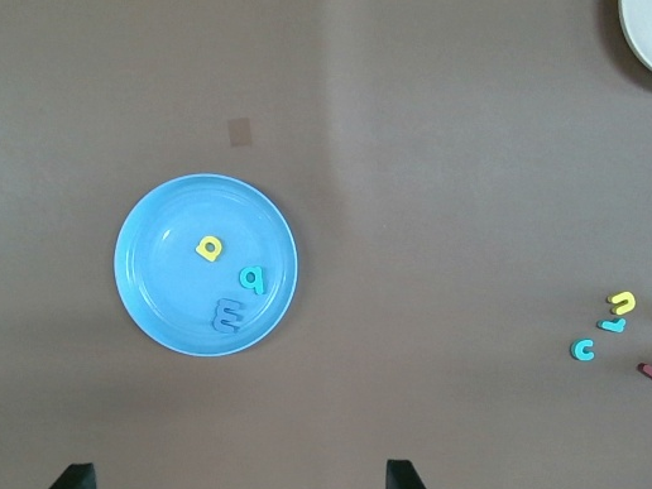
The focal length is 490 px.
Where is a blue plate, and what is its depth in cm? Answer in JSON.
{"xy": [204, 260], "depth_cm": 54.8}
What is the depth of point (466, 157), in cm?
53.8
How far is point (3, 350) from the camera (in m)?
0.57
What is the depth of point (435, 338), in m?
0.56
